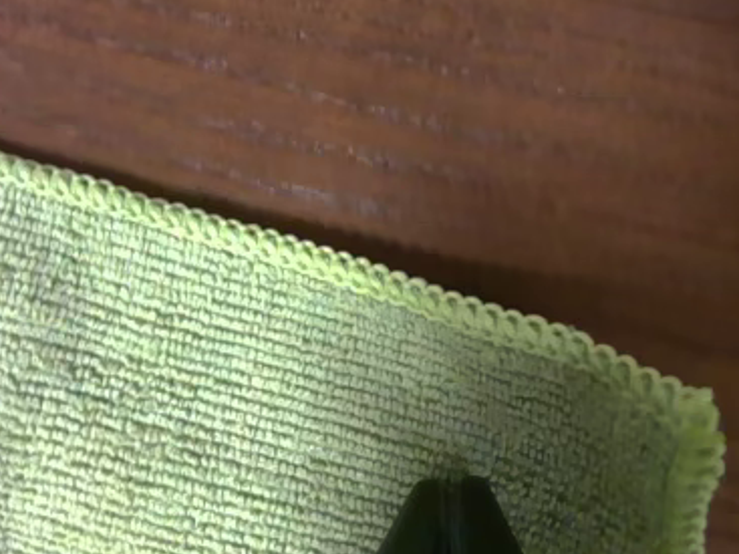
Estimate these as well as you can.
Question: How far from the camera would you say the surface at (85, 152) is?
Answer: roughly 0.109 metres

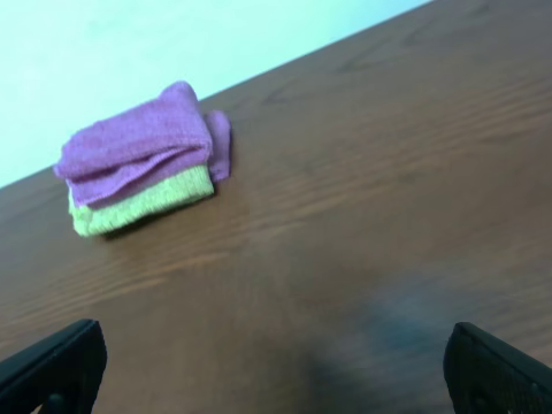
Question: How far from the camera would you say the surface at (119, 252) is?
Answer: roughly 0.384 metres

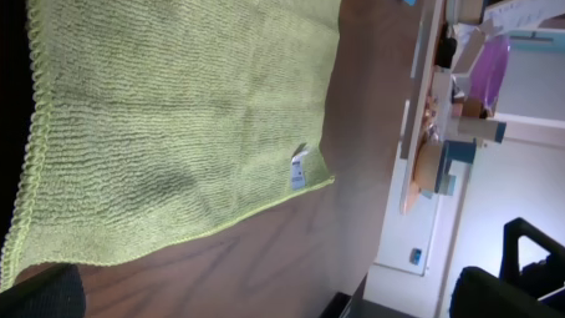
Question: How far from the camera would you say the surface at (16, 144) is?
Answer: roughly 0.123 metres

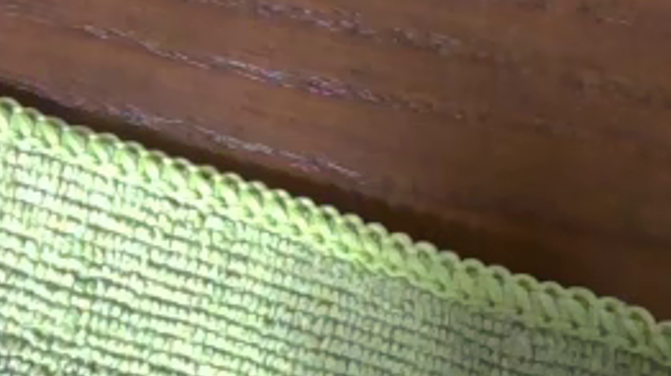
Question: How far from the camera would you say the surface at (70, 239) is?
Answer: roughly 0.101 metres

